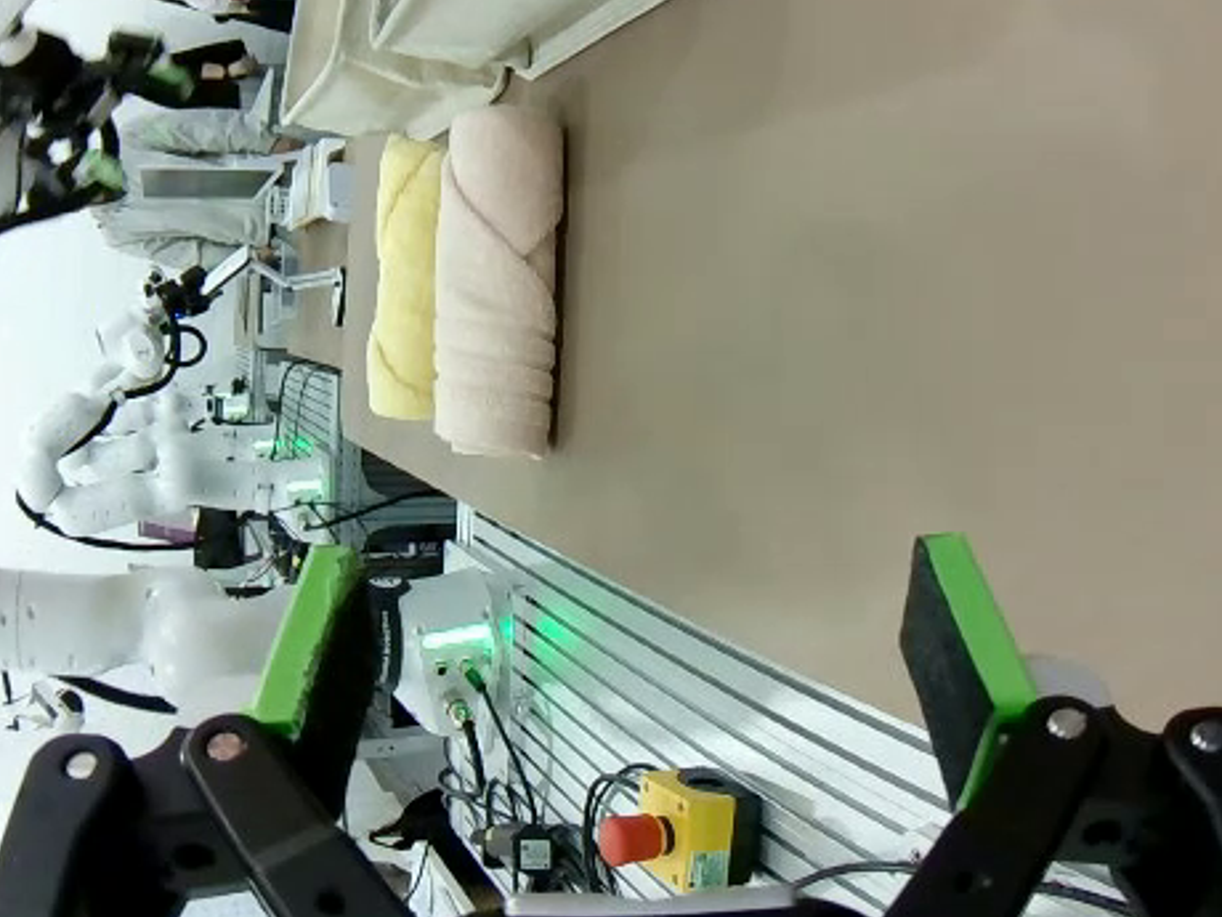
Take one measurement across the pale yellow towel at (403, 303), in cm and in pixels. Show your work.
Physical span ≈ 21.4 cm
Opposite edges: (399, 418), (409, 139)
Span in the image = sqrt((409 - 399)^2 + (418 - 139)^2) = 279 px
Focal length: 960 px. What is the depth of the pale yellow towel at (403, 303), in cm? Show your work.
Distance = focal length * physical span / span in the image = 960 * 21.4 / 279 = 73.6 cm
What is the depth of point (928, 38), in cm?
32.9
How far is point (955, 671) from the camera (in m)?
0.121
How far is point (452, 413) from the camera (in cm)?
57.4
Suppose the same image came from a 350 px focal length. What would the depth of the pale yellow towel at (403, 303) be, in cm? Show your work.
Distance = focal length * physical span / span in the image = 350 * 21.4 / 279 = 26.8 cm
